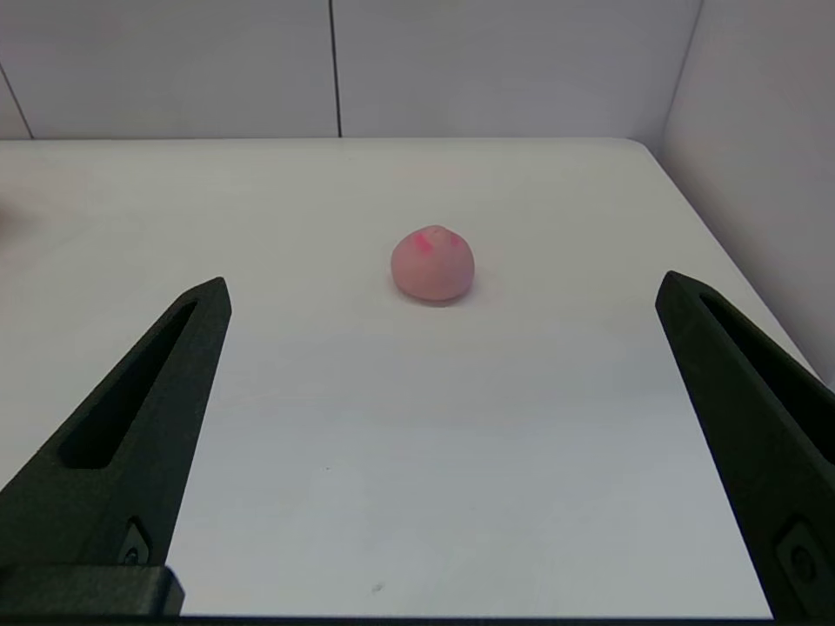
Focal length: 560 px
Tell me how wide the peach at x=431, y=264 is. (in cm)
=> 6.1 centimeters
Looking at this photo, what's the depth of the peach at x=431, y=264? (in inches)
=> 15.8 inches
